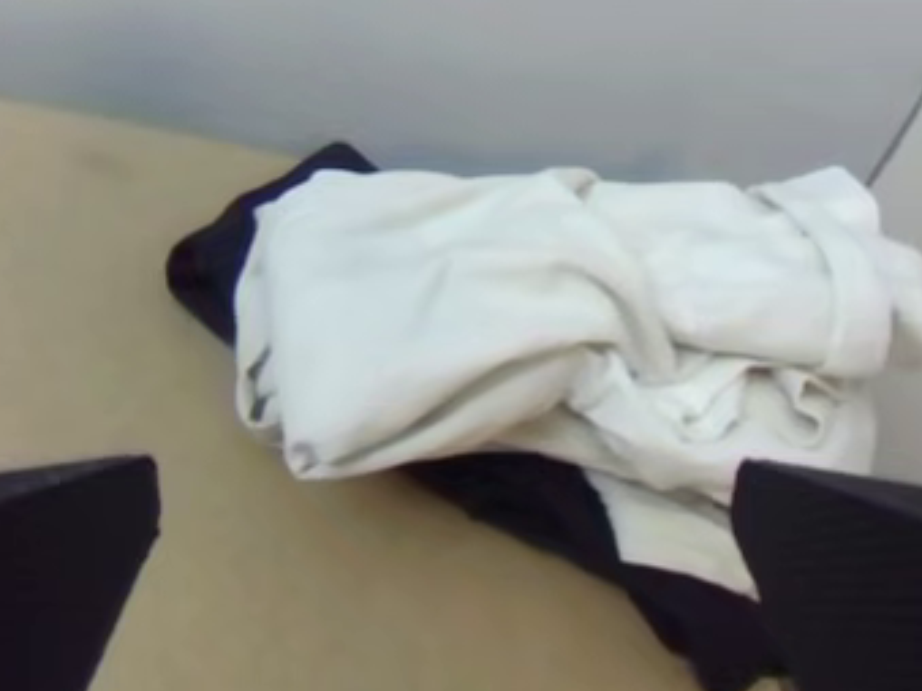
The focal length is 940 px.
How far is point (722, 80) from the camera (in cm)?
64.9
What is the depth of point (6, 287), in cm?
38.2
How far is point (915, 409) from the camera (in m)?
1.003
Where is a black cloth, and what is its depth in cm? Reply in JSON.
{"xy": [518, 491], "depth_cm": 36.0}
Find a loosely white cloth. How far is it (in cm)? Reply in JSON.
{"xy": [637, 327], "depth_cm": 32.2}
